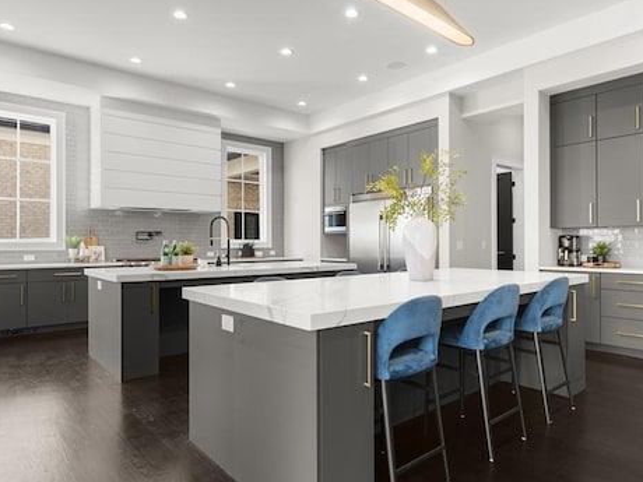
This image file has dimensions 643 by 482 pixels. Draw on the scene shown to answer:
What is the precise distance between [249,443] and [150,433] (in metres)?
0.98

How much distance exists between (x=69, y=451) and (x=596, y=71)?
5300 millimetres

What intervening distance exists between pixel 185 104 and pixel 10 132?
2.20m

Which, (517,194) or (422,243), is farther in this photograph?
(517,194)

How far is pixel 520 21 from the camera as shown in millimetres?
4507

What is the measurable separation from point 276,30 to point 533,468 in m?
4.46

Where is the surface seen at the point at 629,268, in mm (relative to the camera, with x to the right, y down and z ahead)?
(3277, 297, 4772)

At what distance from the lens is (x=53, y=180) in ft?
21.1

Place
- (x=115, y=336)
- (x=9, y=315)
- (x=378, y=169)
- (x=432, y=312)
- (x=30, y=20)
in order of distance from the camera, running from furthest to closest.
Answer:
(x=378, y=169) → (x=9, y=315) → (x=30, y=20) → (x=115, y=336) → (x=432, y=312)

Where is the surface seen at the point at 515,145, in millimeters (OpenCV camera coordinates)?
(2879, -1411, 6764)

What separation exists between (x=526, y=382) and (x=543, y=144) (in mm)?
2805

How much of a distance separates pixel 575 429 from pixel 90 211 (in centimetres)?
637

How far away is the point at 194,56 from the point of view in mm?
5530

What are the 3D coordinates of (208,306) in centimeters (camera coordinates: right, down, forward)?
(-58, 34, 242)

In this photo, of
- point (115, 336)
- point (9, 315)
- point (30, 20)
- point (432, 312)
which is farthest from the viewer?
point (9, 315)

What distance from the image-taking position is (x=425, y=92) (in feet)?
19.8

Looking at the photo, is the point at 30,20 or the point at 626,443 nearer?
the point at 626,443

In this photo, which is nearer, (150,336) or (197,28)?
(150,336)

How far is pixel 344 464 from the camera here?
1.79 metres

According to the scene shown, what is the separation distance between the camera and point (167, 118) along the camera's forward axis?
6.62m

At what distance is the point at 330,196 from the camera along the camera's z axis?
25.8 ft

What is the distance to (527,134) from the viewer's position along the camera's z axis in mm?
5097

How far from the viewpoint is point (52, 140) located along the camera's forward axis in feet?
21.2
